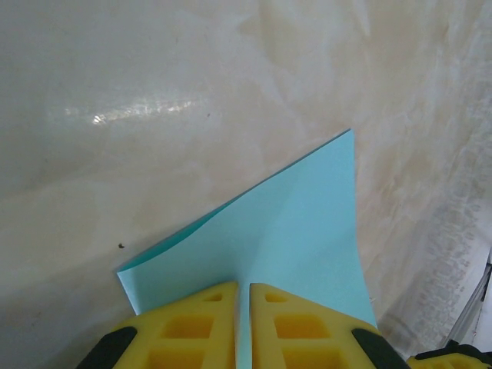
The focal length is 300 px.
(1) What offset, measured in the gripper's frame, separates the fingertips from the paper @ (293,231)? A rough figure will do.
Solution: 0.02 m to the right / 0.01 m up / 0.02 m forward
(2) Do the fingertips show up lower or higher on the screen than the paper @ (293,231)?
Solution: lower
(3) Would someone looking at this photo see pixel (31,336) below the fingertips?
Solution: yes
